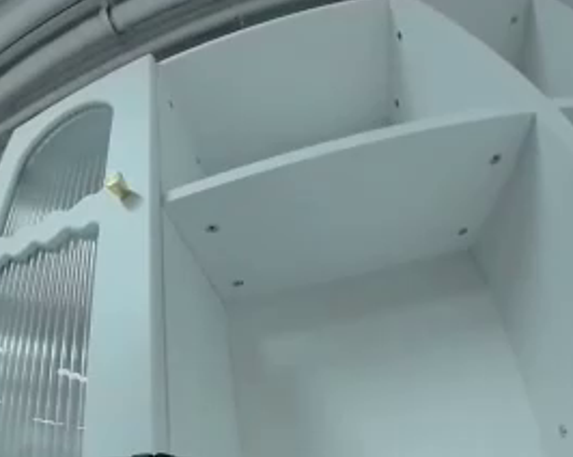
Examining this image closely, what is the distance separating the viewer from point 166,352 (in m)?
0.218

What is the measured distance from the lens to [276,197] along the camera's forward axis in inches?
13.55

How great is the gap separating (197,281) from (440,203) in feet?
1.005

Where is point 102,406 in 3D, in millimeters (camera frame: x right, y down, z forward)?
(-119, 122, 174)

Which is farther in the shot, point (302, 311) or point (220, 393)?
point (302, 311)

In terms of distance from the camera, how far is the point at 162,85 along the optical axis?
49.4 centimetres

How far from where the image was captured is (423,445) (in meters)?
0.364

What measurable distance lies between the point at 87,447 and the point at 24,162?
45.2cm

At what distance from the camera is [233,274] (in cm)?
43.0

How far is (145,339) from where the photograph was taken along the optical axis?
0.663 ft

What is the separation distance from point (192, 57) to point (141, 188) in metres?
0.328

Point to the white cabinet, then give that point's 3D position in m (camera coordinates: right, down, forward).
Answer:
(416,358), at (0.181, 0.163, 0.429)

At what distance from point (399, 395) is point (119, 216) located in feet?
1.307

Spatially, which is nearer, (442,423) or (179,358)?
(179,358)

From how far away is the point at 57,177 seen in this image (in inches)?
14.00

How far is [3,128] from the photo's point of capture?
957 millimetres

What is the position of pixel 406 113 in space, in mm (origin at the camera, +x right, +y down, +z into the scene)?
(226, -211, 631)

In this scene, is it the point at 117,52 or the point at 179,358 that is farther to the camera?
the point at 117,52

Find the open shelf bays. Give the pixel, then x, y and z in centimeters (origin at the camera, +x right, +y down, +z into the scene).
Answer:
(332,199), at (4.9, -3.1, 36.7)
